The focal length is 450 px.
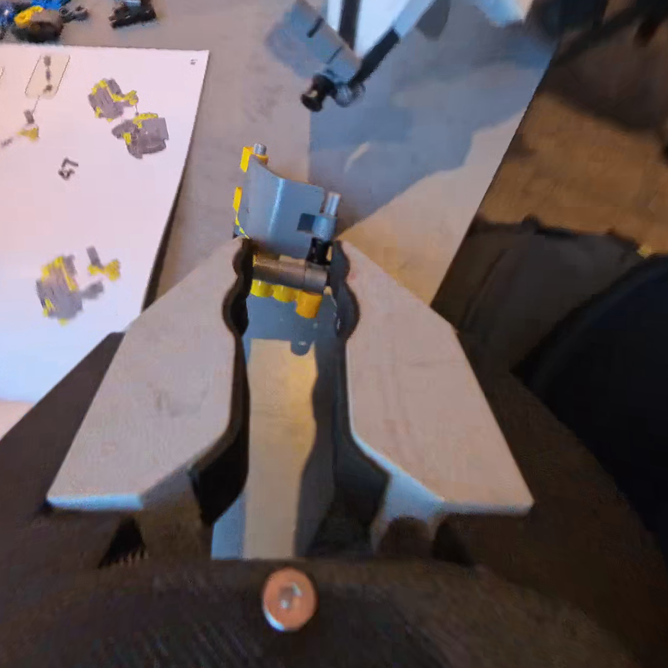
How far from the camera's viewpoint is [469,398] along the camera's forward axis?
83 mm

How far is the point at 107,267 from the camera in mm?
158

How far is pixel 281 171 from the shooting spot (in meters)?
0.19

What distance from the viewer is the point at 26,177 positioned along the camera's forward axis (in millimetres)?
176

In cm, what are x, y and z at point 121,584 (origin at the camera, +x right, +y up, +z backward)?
(-2.4, -2.8, -5.2)

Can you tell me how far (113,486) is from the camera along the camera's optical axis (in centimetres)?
6.5

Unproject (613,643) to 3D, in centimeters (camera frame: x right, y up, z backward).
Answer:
(3.0, -3.3, -5.7)

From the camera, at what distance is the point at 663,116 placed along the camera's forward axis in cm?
109.9

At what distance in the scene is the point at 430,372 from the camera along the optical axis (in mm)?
88

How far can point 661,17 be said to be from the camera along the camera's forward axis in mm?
1020

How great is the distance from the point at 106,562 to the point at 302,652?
0.03 metres

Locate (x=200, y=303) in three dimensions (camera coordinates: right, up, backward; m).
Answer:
(-0.031, 0.008, -0.100)

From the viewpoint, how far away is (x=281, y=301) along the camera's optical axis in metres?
0.17

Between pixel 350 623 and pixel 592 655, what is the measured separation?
2.5cm
